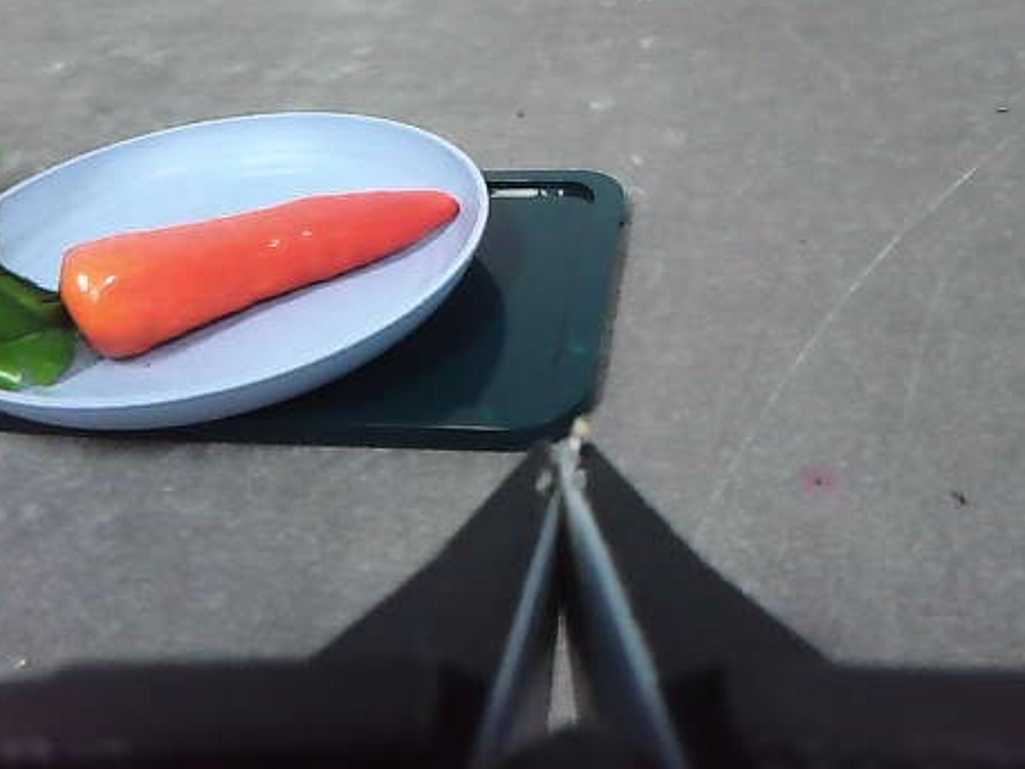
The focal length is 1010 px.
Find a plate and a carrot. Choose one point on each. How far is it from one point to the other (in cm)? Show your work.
Plate: pixel (357, 158), depth ≈ 42.8 cm
Carrot: pixel (137, 288), depth ≈ 31.9 cm
Offset across the image ≈ 7.1 cm
Depth offset = 42.8 - 31.9 = 10.9 cm
Distance = sqrt(offset across the image^2 + depth offset^2) = sqrt(7.1^2 + 10.9^2) = 13.0 cm
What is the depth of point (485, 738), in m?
0.07
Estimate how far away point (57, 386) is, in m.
0.33
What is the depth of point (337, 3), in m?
0.66
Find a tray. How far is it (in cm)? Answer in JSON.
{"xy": [496, 375], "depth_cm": 32.3}
